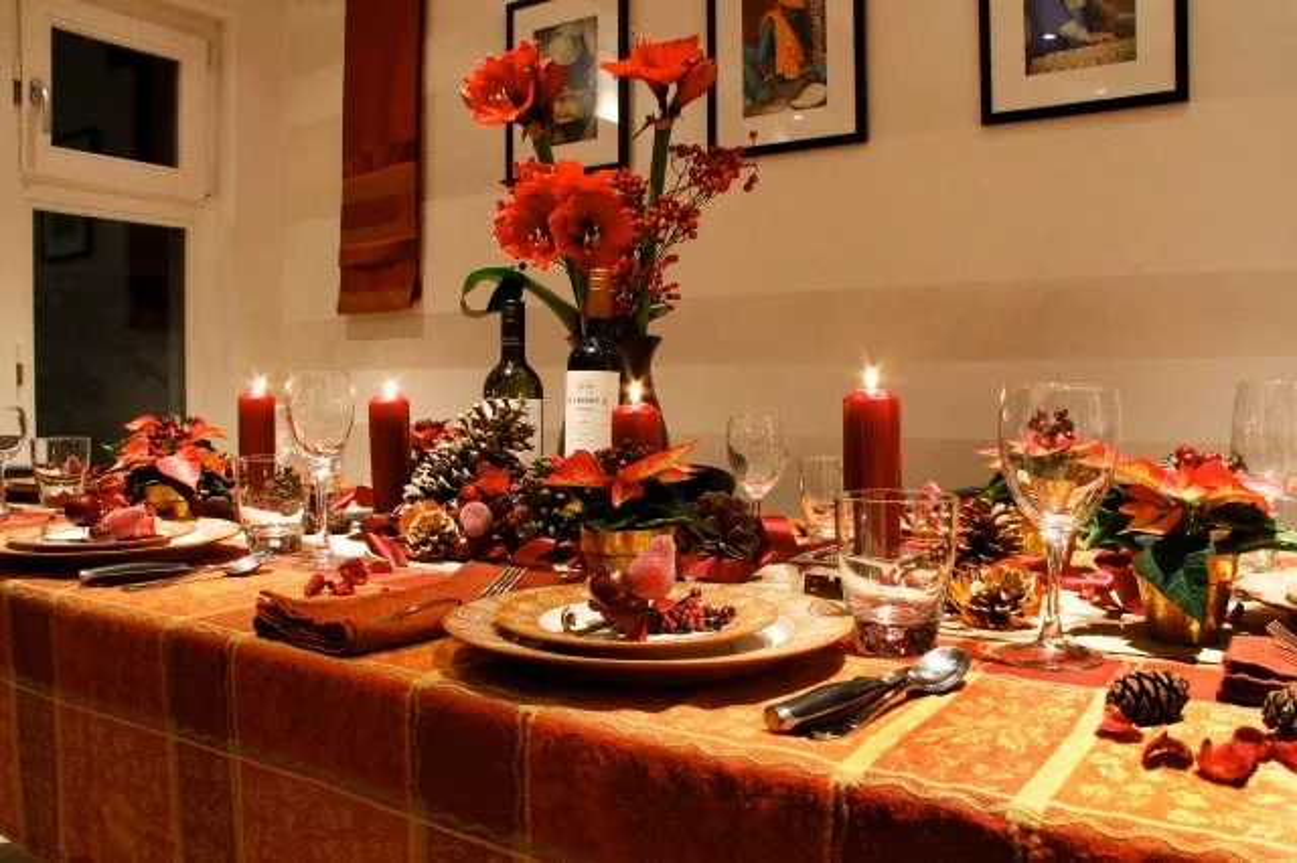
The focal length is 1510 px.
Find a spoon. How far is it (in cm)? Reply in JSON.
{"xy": [914, 677], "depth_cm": 110.5}
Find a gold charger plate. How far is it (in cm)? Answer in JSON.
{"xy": [714, 665], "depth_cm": 108.6}
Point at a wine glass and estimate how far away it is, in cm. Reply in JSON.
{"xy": [1056, 489], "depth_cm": 121.1}
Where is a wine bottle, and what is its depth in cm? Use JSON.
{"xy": [592, 373], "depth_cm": 171.6}
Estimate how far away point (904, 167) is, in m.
2.883
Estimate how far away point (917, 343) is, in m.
2.876
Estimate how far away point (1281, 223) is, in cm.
247.6
